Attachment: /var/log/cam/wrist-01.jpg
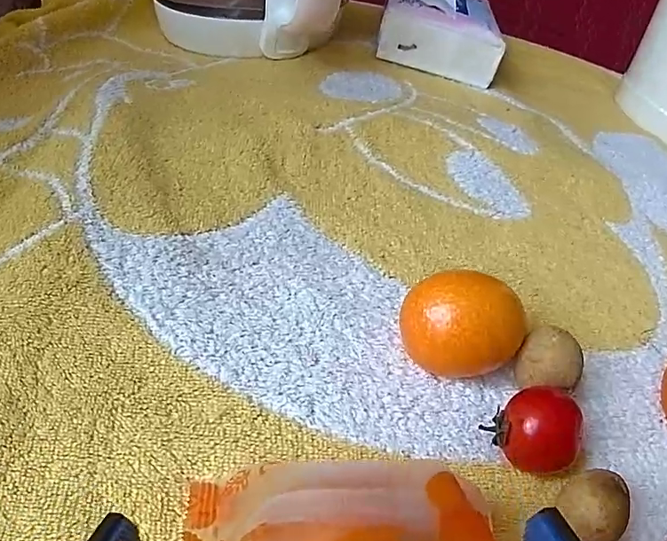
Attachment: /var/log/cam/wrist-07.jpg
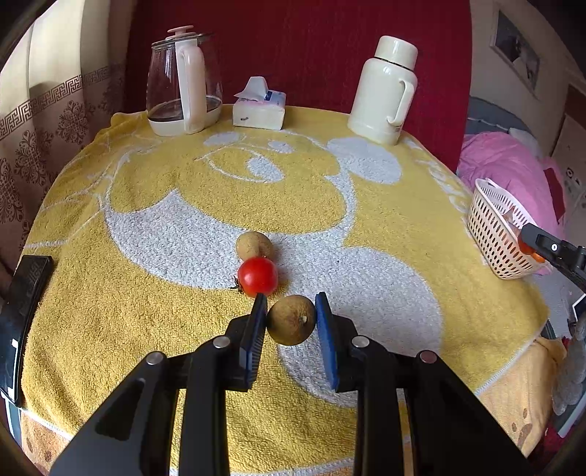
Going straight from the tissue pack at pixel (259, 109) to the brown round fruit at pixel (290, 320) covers 36.3 cm.
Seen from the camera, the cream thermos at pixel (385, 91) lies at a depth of 34.0 cm.
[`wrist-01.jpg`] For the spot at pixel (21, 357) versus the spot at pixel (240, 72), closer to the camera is the spot at pixel (21, 357).
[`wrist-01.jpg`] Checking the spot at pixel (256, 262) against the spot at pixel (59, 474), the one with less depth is the spot at pixel (59, 474).
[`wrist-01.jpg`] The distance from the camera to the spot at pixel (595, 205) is 30.3 cm.
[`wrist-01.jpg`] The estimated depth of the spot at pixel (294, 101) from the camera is 31.3 cm.
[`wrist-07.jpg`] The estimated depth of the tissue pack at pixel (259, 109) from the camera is 34.5 cm.
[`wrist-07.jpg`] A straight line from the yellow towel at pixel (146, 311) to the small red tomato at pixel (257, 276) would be 9.1 cm long.
